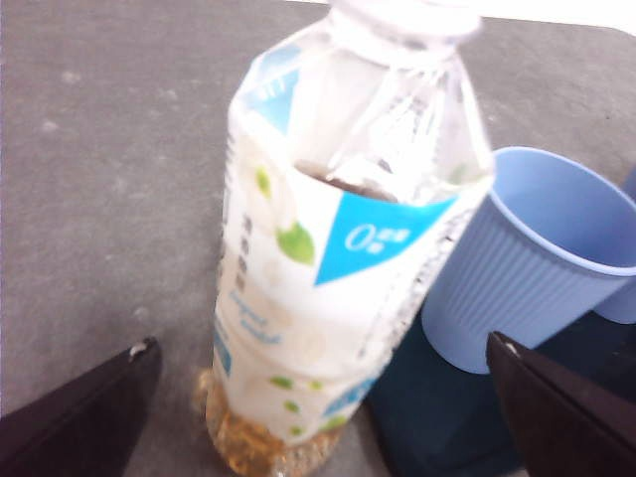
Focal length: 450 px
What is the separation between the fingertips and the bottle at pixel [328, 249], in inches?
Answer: 1.5
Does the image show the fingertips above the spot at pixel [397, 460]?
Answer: yes
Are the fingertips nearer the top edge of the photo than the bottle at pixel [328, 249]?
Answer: no
